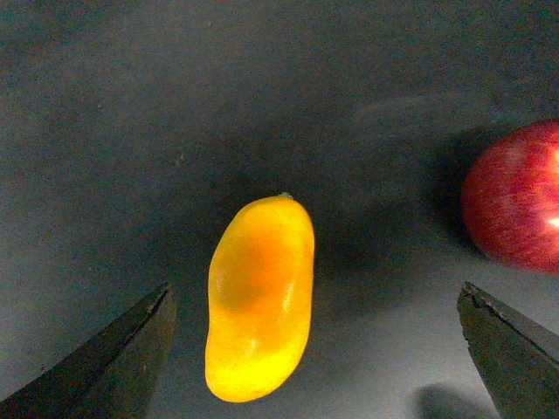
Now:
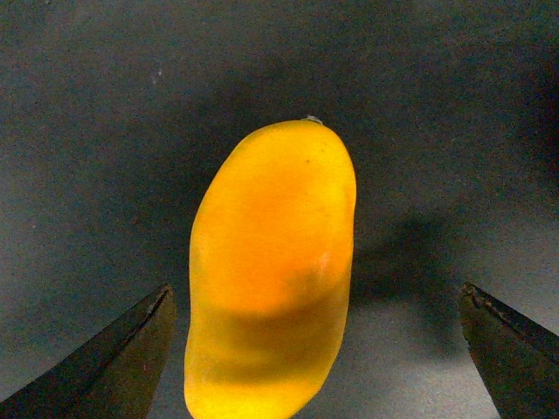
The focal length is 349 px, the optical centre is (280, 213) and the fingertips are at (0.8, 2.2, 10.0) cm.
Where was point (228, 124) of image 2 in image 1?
[229, 195]
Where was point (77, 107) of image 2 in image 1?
[121, 183]
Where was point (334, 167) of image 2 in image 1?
[298, 227]
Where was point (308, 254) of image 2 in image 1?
[282, 282]
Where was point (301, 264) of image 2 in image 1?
[278, 289]
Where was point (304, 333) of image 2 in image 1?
[281, 331]
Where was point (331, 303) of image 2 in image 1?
[297, 312]
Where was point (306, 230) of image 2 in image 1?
[280, 267]
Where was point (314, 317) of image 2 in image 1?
[287, 320]
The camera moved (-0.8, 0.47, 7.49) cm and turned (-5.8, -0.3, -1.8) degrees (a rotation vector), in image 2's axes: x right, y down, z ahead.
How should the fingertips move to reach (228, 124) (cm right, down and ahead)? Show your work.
Same point in image 1: (229, 195)
Lens distortion: small
Without the rotation = (229, 195) rotated by (5.8, 0.3, 1.8) degrees = (231, 158)
Parallax in y = 158 - 124 = 34 px
Pixels from centre = 158 - 213 = -55 px
Depth = (focal length × move down - pixels from centre × move ahead) / parallax = (349 × 0.47 - (-55) × 7.49) / 34 = (164.03 - (-411.95)) / 34 = 575.98 / 34 = 16.9 cm
Right of the camera = (x - centre x) × depth / focal length = (228 - 280) × 16.9 / 349 = -2.5 cm
Down from the camera = (y - centre y) × depth / focal length = (124 - 213) × 16.9 / 349 = -4.3 cm
From the fingertips = (right, down, depth) - fingertips = (-2.5, -4.3, 16.9) - (0.8, 2.2, 10.0) = (-3.3, -6.5, 6.9) cm
Is that point where the fingertips would close? no
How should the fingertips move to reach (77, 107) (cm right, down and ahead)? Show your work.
Same point in image 1: (121, 183)
Lens distortion: small
Without the rotation = (121, 183) rotated by (5.8, 0.3, 1.8) degrees = (122, 142)
Parallax in x = 122 - 77 = 45 px
Pixels from centre = 122 - 280 = -158 px
Depth = (focal length × move right - pixels from centre × move ahead) / parallax = (349 × (-0.8) - (-158) × 7.49) / 45 = (-279.2 - (-1183.42)) / 45 = 904.22 / 45 = 20.1 cm
Right of the camera ≈ -11.9 cm
Down from the camera ≈ -6.1 cm
From the fingertips = (right, down, depth) - fingertips = (-11.9, -6.1, 20.1) - (0.8, 2.2, 10.0) = (-12.7, -8.3, 10.1) cm
Is that point where the fingertips would close? no
